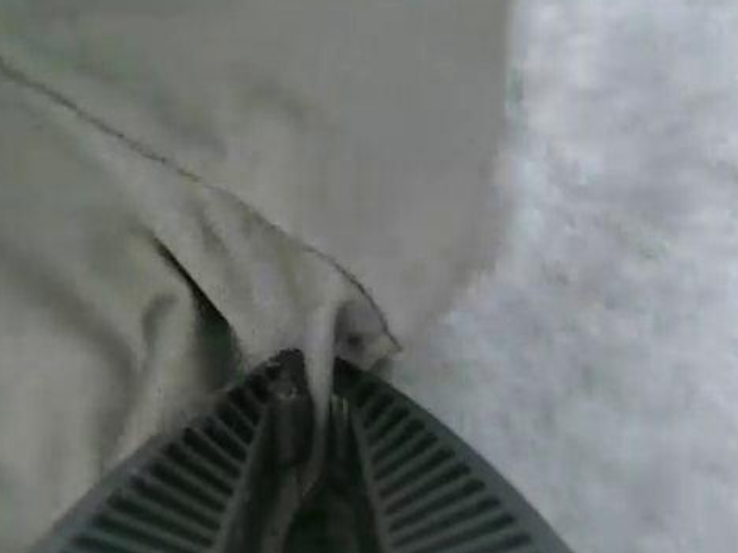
Input: Find out if point (x=126, y=132) is farther than 300 millimetres from the camera
True or false?
Output: false
Input: What's nearer the camera in this picture, point (x=358, y=27) or point (x=646, y=184)?
Output: point (x=358, y=27)
Input: Point (x=74, y=108) — depth?
Output: 134 millimetres
Input: Distance between point (x=730, y=544) and point (x=709, y=5) please
Output: 135 millimetres
Input: What is the depth value of point (x=730, y=544)?
Output: 182 millimetres
Input: is point (x=709, y=5) closer than 360 millimetres to the camera
True or false?
Output: true
